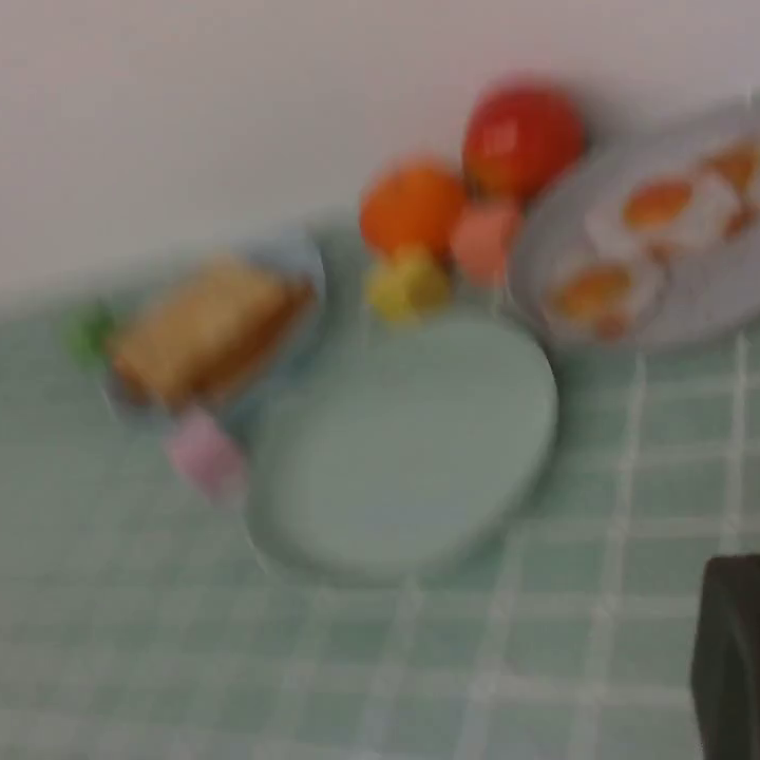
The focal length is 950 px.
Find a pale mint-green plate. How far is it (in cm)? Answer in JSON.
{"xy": [400, 455], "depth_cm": 52.6}
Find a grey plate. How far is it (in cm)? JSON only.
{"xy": [728, 283], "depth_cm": 48.1}
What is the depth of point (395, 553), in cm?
48.3
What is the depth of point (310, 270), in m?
0.684
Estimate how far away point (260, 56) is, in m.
0.644
